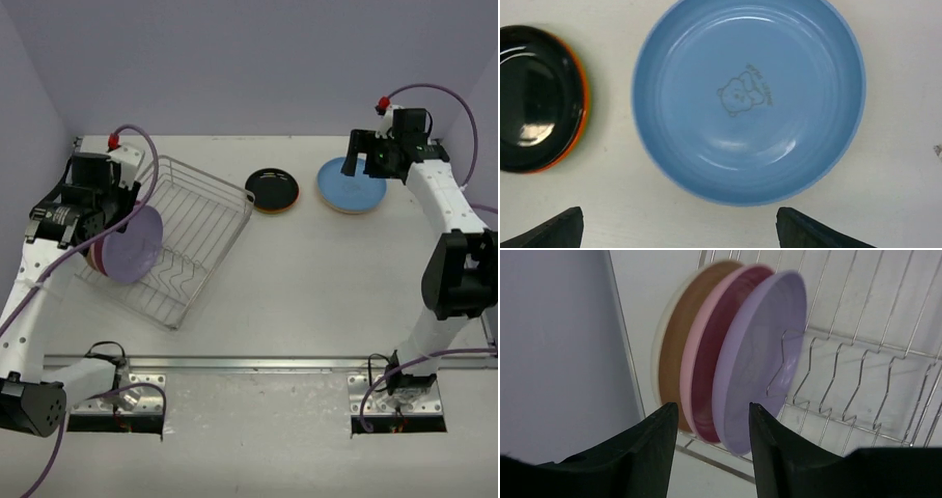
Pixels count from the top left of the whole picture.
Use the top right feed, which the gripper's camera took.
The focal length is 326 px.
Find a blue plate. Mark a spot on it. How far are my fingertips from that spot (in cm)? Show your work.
Where the fingertips would meet: pixel (677, 215), depth ≈ 14.9 cm
Blue plate: pixel (748, 88), depth ≈ 29.8 cm
Ahead = object depth − fingertip depth = 29.8 − 14.9 = 14.9 cm
Right of the fingertips ≈ 6.3 cm
Down from the fingertips ≈ -9.3 cm
Distance = √(ahead² + right² + down²) = √(14.9² + 6.3² + (-9.3)²) = 18.7 cm
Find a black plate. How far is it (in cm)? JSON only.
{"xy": [517, 96], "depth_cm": 34.0}
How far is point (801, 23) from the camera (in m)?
0.283
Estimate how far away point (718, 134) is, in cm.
30.5
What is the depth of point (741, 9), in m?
0.292
